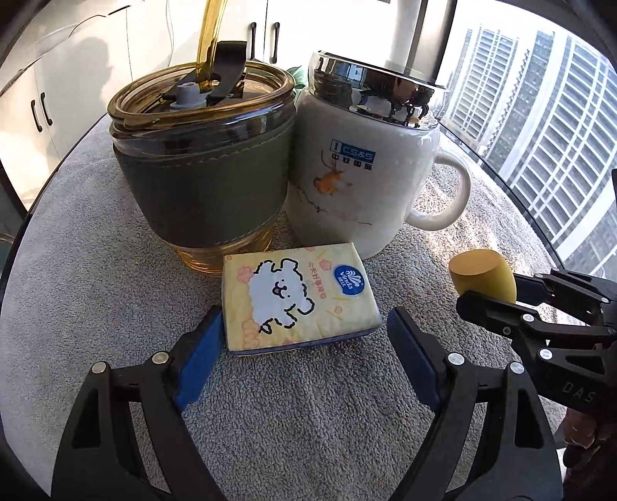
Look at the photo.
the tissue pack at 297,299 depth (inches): 4.4
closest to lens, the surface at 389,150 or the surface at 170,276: surface at 389,150
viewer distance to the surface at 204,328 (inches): 3.5
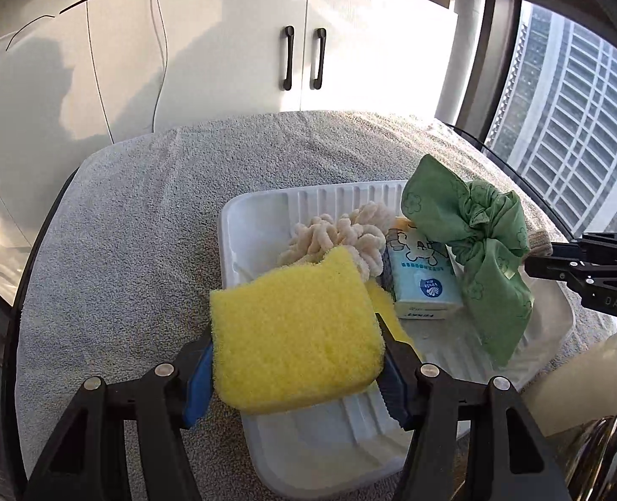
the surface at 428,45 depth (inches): 16.5
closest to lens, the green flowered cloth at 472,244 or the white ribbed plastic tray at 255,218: green flowered cloth
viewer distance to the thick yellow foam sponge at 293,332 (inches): 3.7
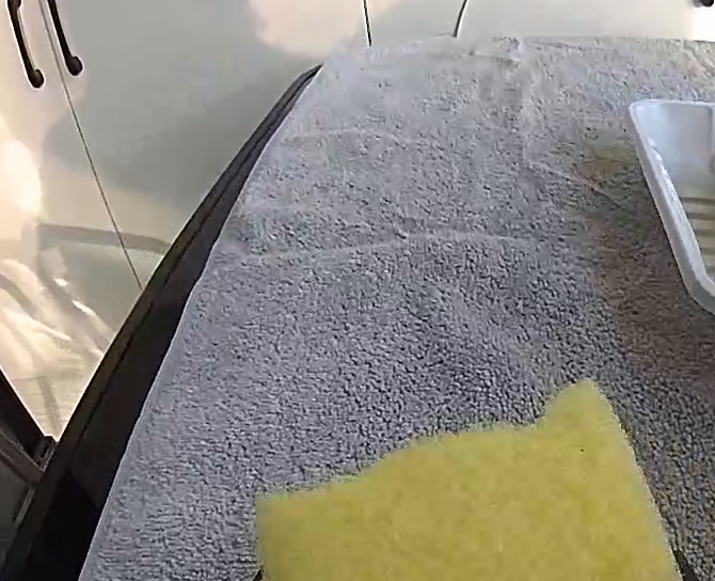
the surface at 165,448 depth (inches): 8.8
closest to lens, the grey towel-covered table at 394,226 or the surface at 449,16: grey towel-covered table at 394,226
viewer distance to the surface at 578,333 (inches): 9.1
